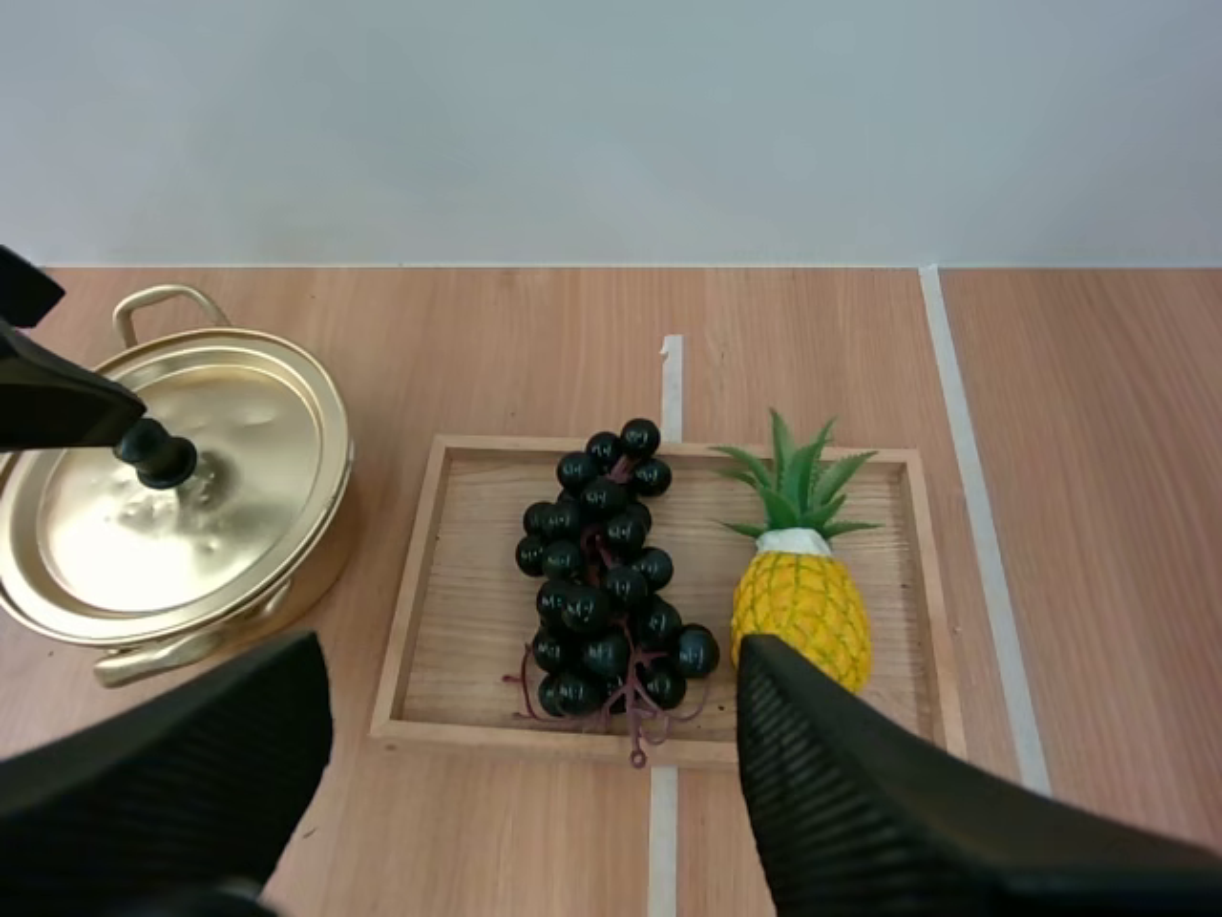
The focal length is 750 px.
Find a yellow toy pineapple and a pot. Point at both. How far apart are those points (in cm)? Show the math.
Yellow toy pineapple: at (795, 593), depth ≈ 31.2 cm
Pot: at (176, 574), depth ≈ 32.3 cm
Difference across the image ≈ 26.8 cm
Depth difference = 32.3 - 31.2 = 1.1 cm
Total distance = sqrt(difference across the image^2 + depth difference^2) = sqrt(26.8^2 + 1.1^2) = 26.8 cm
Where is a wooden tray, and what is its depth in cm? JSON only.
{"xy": [464, 616], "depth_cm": 37.4}
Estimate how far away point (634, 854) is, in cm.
32.4
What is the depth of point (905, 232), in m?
0.456
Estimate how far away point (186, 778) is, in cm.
8.0
